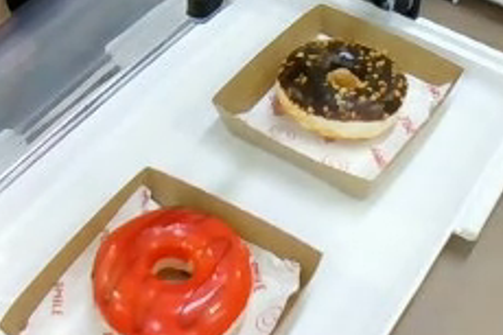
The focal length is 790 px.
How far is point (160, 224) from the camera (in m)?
0.453
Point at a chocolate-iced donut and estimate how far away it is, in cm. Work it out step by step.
Location: (342, 90)
Endpoints: (280, 69), (398, 108)
Span in the image = √((398 - 280)² + (108 - 69)²) = 124 px
Real span ≈ 8.9 cm
Distance = focal length · real span / span in the image = 790 · 8.9 / 124 = 56.7 cm
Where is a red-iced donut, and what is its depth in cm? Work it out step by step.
Location: (173, 272)
Endpoints: (92, 280), (250, 280)
Span in the image = 250 - 92 = 158 px
Real span ≈ 9.0 cm
Distance = focal length · real span / span in the image = 790 · 9.0 / 158 = 45.0 cm
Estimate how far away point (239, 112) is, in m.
0.557
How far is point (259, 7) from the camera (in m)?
0.653
